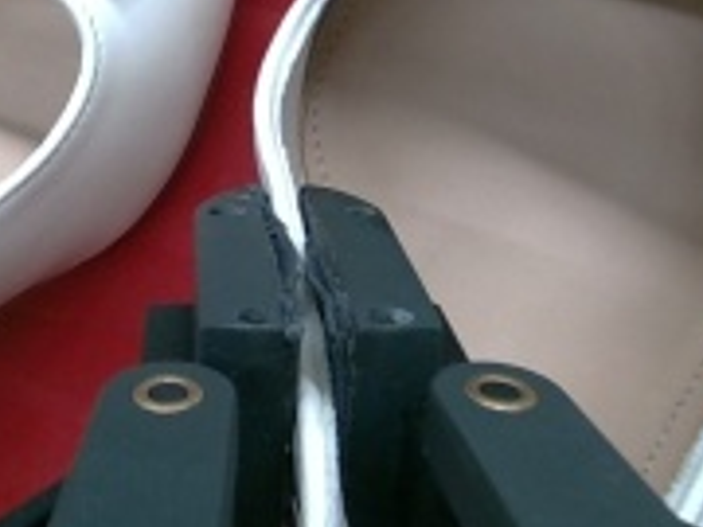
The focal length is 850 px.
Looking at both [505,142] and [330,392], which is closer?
[330,392]

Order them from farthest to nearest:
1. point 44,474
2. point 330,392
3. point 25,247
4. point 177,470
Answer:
point 44,474
point 25,247
point 330,392
point 177,470

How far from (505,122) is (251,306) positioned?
0.074 meters

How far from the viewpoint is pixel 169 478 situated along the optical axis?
62 mm

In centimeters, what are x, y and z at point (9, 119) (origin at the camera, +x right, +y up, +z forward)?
(-6.8, 2.9, 15.9)

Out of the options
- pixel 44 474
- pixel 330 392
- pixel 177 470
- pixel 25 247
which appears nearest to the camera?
pixel 177 470

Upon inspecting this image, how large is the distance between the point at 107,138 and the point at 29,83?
3.6 cm

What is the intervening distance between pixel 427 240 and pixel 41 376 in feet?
0.276

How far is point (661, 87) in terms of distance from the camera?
0.432 ft

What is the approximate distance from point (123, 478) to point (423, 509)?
3.0cm

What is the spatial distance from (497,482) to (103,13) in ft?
0.327

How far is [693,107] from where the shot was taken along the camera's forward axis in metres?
0.130

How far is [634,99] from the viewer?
0.134 metres

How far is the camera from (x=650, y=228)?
135 millimetres

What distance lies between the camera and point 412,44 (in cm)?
14.4

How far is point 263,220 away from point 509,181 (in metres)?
0.054

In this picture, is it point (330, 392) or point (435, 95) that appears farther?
point (435, 95)

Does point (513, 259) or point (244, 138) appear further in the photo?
point (244, 138)

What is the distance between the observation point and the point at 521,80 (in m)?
0.139

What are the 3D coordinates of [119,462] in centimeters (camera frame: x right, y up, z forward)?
(-1.8, -1.5, 6.3)

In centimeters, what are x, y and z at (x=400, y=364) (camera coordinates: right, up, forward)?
(0.4, -0.9, 8.2)

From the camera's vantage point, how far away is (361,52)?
0.485ft

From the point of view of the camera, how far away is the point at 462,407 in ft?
0.239
